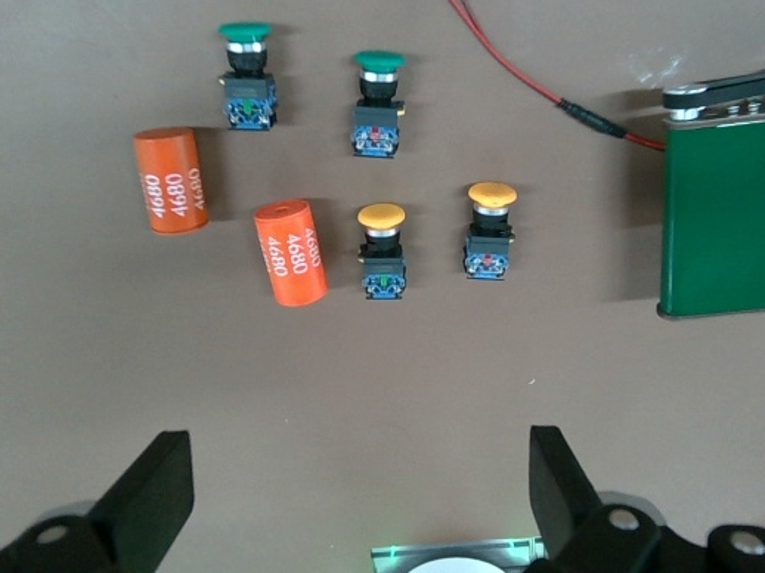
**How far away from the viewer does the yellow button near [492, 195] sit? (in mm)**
approx. 460 mm

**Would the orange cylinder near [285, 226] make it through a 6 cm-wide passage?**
yes

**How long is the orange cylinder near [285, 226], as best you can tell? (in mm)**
approx. 89 mm

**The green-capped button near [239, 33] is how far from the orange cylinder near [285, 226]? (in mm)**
approx. 149 mm

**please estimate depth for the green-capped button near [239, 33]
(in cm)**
approx. 41.5 cm

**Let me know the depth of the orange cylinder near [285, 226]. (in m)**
approx. 0.458 m

